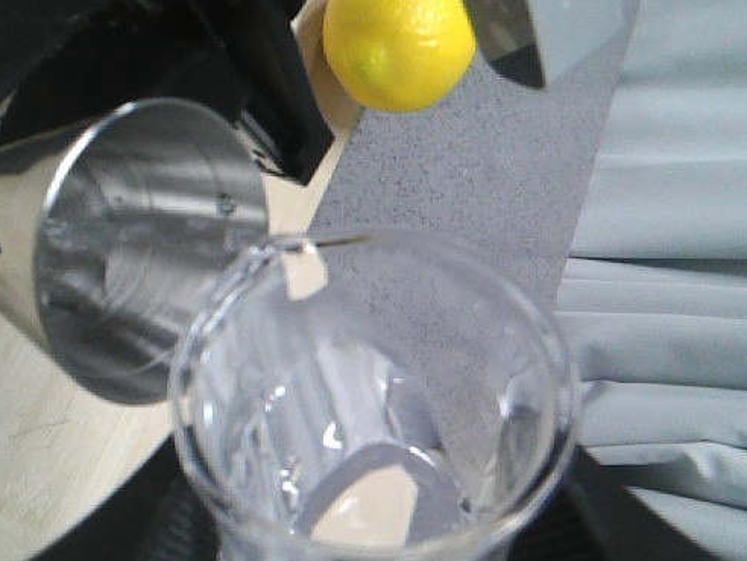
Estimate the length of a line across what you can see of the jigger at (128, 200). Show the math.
Real size ~ 4.2 cm
Opposite edges: (18, 326), (209, 108)
Size in pixels = sqrt((209 - 18)**2 + (326 - 108)**2) = 290 px
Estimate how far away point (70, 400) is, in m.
0.247
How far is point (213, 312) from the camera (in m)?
0.105
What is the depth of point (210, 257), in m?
0.133
